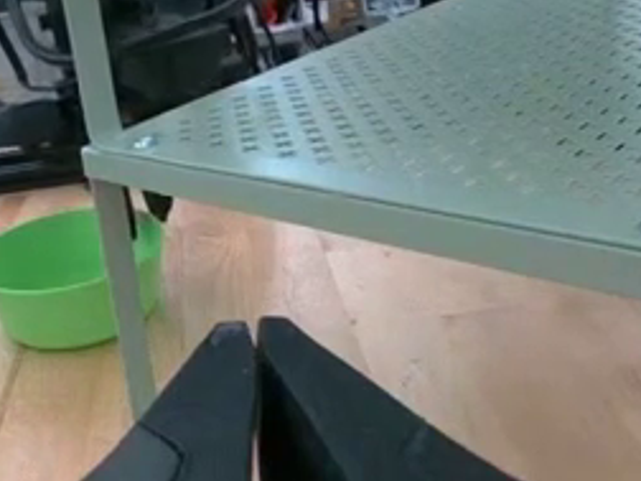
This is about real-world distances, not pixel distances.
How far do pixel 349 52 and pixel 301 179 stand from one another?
171mm

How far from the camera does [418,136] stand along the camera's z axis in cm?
27.8

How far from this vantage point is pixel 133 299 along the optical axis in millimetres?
340

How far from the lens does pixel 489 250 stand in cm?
21.5

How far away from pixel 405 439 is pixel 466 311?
42.0cm

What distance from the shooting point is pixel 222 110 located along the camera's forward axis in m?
0.327

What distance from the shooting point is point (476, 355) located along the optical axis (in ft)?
1.464

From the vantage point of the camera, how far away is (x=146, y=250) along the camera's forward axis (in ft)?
1.698

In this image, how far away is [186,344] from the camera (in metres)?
0.475

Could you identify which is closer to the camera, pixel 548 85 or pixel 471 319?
pixel 548 85

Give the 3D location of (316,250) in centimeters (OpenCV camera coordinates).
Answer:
(-0.5, 0.7, 57.8)

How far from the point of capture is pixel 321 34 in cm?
264.2

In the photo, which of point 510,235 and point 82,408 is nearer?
point 510,235

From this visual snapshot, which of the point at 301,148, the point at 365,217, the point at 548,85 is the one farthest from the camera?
the point at 548,85

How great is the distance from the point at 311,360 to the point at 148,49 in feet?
1.246

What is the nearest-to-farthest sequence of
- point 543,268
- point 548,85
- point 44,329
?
point 543,268 < point 548,85 < point 44,329

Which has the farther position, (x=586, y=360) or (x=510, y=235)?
(x=586, y=360)

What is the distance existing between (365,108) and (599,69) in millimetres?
90

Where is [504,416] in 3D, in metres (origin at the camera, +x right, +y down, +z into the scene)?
(0.081, 0.079, 0.399)

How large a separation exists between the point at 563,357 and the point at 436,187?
0.765ft

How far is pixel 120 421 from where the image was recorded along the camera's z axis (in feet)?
1.345

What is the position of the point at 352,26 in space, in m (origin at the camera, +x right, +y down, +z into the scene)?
(0.089, -0.675, 2.635)

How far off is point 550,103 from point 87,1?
16.5 centimetres
